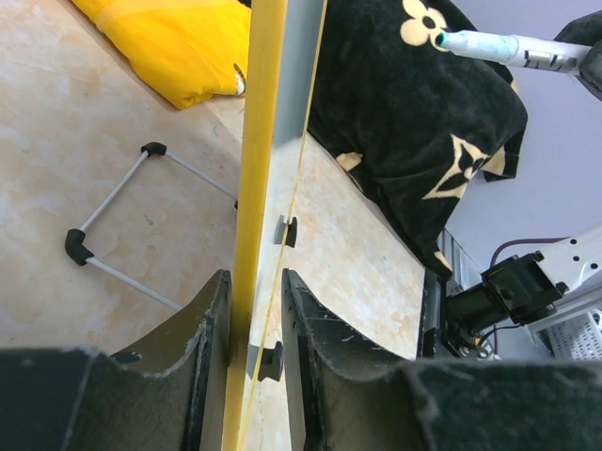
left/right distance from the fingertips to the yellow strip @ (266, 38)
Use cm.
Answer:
0.2cm to the right
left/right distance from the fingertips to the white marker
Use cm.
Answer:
9.2cm to the right
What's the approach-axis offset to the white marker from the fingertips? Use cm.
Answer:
5.9cm
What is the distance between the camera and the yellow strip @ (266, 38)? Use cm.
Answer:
8.1cm
